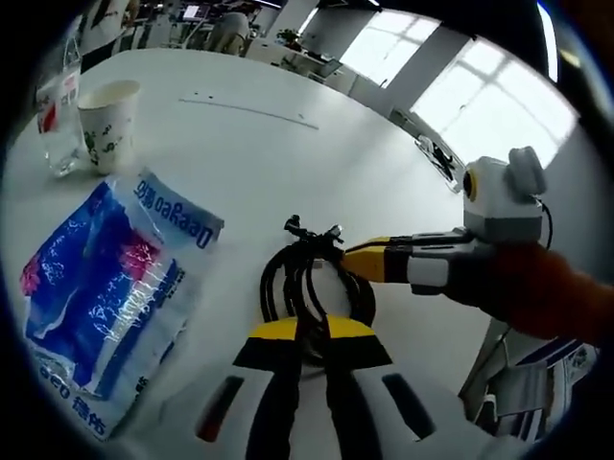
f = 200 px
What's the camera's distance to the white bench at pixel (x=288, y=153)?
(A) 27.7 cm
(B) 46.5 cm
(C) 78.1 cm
(A)
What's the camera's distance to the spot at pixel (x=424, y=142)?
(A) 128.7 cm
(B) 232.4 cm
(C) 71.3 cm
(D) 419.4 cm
(A)
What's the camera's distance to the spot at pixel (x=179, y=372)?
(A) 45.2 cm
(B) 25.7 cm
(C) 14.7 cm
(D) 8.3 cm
(D)
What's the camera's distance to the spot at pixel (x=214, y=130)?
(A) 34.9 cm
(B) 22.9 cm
(B)
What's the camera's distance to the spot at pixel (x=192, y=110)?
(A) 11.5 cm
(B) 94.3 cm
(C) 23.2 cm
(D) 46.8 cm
(C)
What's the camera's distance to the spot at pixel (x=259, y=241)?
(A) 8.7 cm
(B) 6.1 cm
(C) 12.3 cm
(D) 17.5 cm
(D)
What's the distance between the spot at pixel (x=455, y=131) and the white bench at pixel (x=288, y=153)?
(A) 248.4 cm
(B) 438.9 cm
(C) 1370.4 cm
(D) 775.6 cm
(A)
